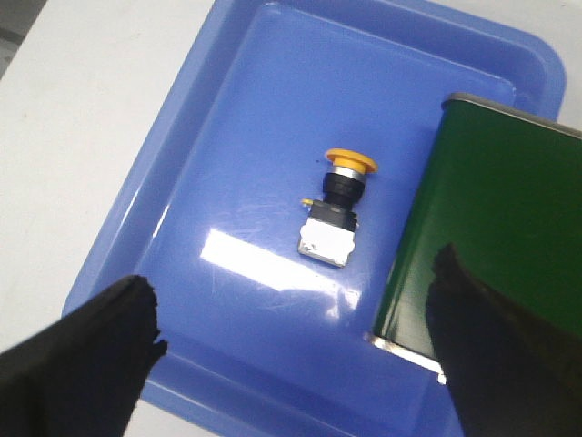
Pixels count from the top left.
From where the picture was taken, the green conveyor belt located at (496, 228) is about 25.8 centimetres away.
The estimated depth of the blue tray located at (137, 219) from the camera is 31.2 centimetres.
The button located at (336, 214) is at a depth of 29.5 centimetres.
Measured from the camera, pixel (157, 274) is 32.1 centimetres away.
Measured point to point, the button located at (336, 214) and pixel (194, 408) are 14.9 centimetres apart.
